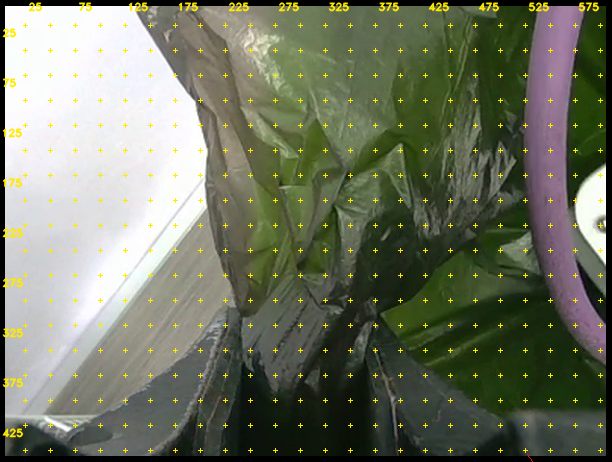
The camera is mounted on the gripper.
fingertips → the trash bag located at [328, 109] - 5.7cm
